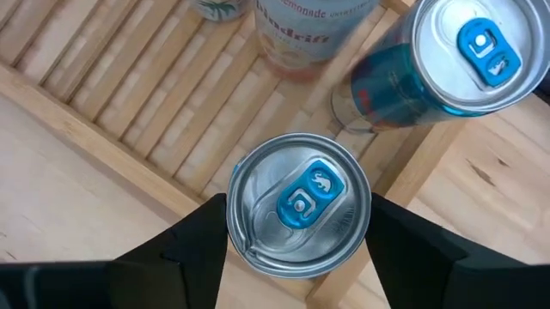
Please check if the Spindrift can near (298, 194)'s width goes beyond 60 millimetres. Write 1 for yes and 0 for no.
0

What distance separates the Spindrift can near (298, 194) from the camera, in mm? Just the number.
91

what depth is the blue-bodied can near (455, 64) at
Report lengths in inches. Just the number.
4.0

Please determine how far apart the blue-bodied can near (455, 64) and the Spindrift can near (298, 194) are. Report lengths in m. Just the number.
0.075

